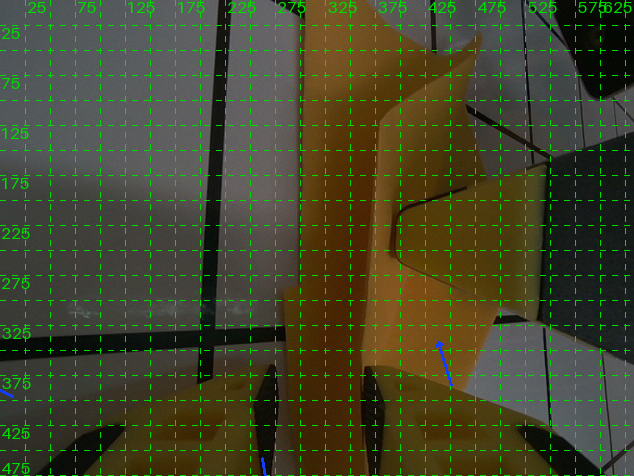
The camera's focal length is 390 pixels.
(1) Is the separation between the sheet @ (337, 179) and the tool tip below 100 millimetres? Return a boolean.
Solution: True
